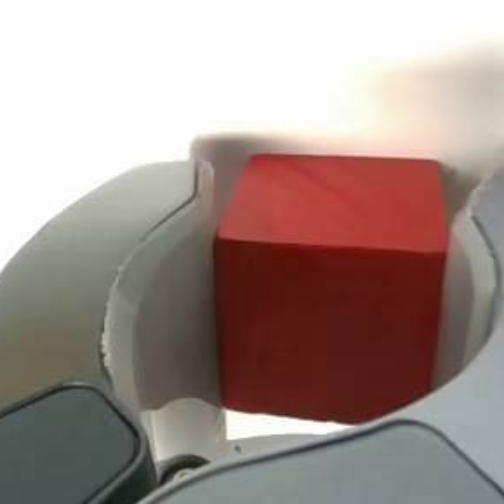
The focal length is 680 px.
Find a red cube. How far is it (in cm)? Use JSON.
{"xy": [331, 284], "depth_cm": 11.5}
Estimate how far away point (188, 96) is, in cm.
14.9
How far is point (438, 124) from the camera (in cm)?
13.9
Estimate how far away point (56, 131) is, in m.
0.161
